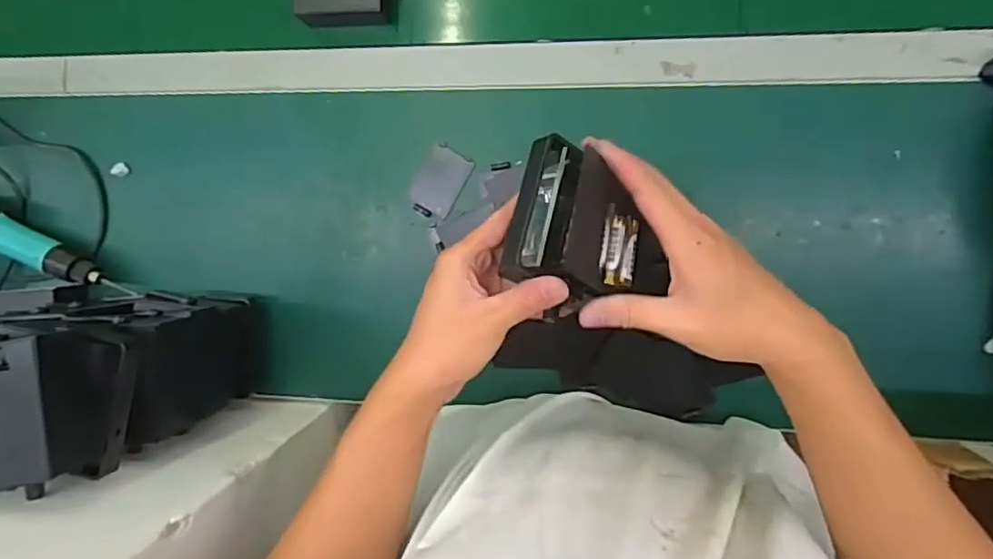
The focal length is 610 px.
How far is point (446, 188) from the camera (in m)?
0.559
